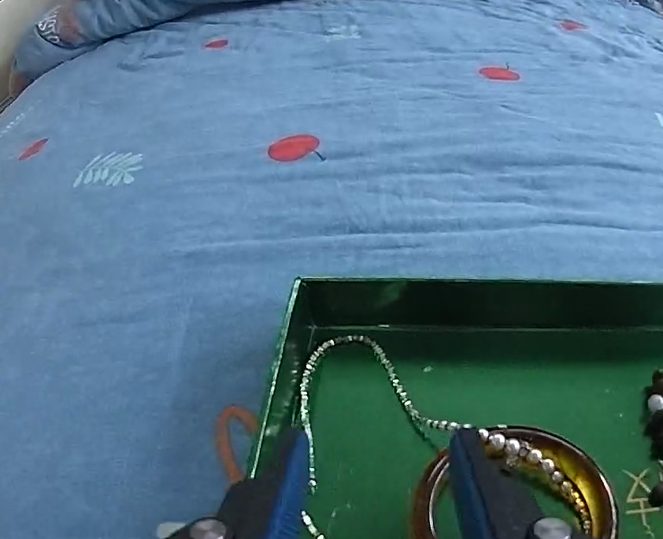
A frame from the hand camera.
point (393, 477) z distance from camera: 17.5 centimeters
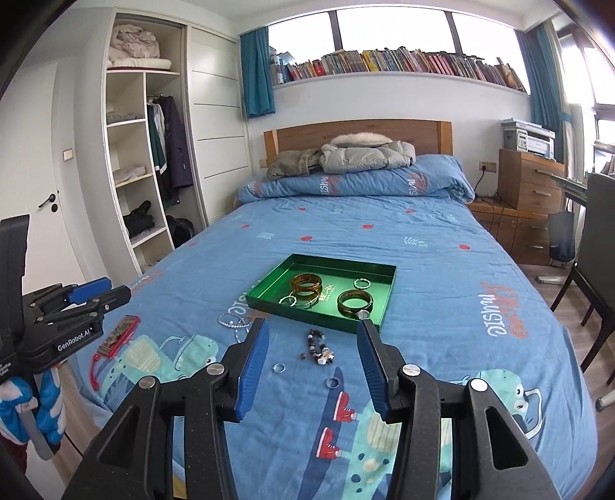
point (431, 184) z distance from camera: 122.7 centimeters
